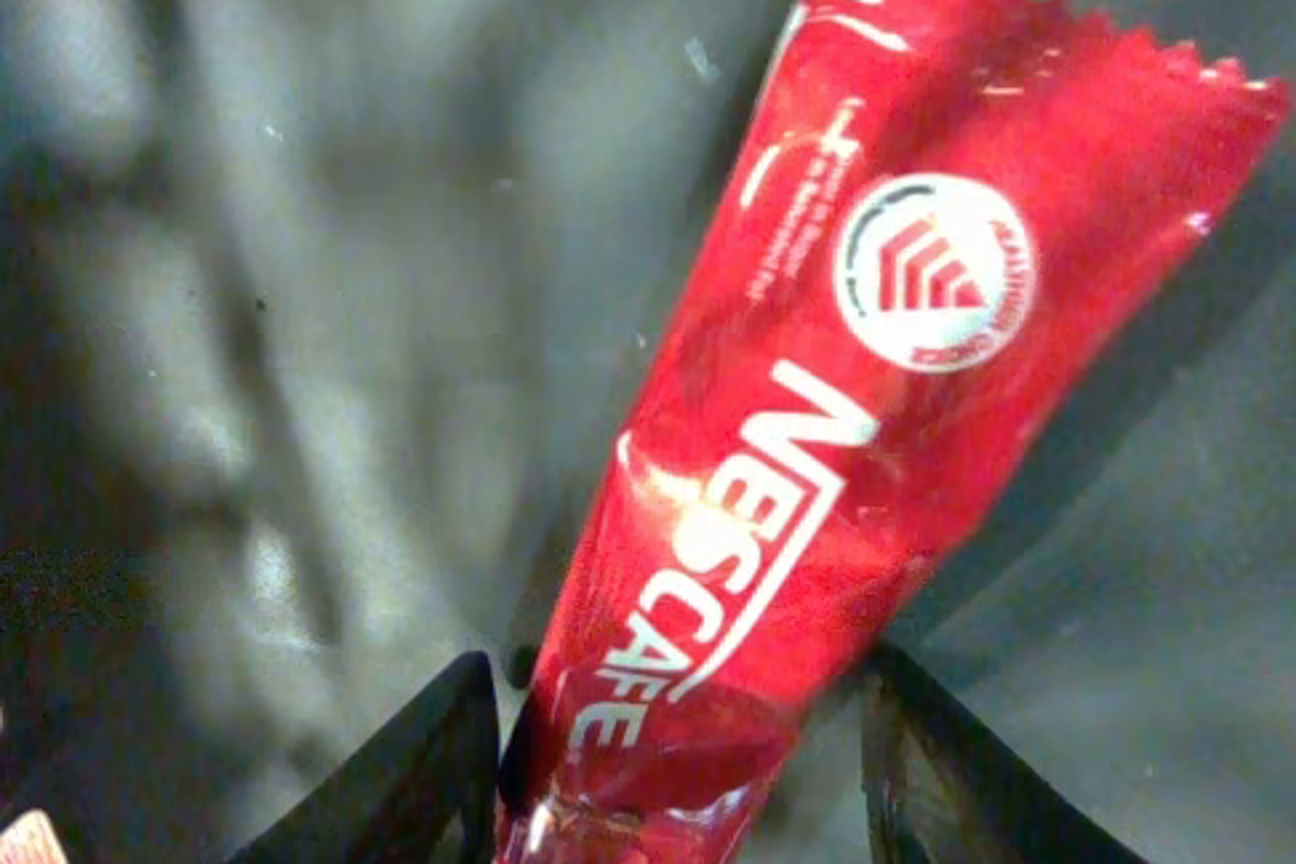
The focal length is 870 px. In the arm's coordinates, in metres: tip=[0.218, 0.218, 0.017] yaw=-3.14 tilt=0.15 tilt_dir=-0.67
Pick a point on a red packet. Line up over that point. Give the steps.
Red packet: at (998, 158)
Going straight down, the gripper lands at: (676, 695)
Offset right in the image ≈ 0.024 m
Offset up in the image ≈ 0.059 m
Image right, in the arm's axes = (cos(yaw), sin(yaw)) = (cos(-3.14), sin(-3.14)) = (-1.000, -0.002)
Image up, in the arm's axes = (-sin(yaw), cos(yaw)) = (0.002, -1.000)
Move = offset right × image right + offset up × image up = 0.024 × (-1.000, -0.002) + 0.059 × (0.002, -1.000) = (-0.024, -0.059) m
Goal = tip + move = (0.218, 0.218) + (-0.024, -0.059) = (0.194, 0.159) m
Length of the move = √((-0.024)² + (-0.059)²) = 0.064 m
Already lined up (within 0.02 m)? 0.064 ≥ 0.02, so no
